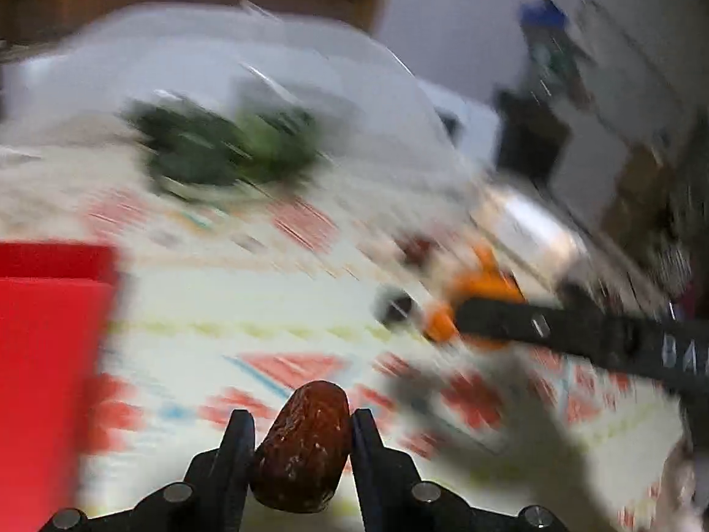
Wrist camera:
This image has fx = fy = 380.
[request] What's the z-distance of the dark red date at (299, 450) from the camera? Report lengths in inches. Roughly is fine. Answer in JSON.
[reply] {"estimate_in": 4}
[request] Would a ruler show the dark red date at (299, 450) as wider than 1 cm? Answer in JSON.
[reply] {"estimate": true}
